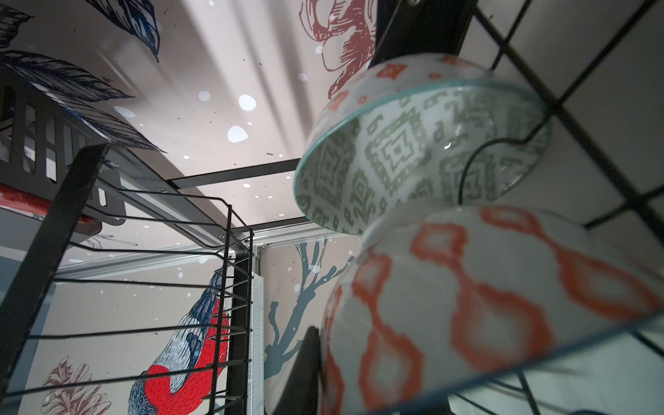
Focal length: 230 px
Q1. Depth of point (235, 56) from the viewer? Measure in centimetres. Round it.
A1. approx. 26 centimetres

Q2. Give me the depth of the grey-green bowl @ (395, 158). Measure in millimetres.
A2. approx. 163 millimetres

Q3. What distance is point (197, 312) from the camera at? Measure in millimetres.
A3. approx. 615 millimetres

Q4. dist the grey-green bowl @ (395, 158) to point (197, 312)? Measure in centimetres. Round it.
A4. approx. 67 centimetres

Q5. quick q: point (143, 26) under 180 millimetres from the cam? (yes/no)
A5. no

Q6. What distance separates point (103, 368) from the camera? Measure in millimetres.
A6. approx. 581 millimetres

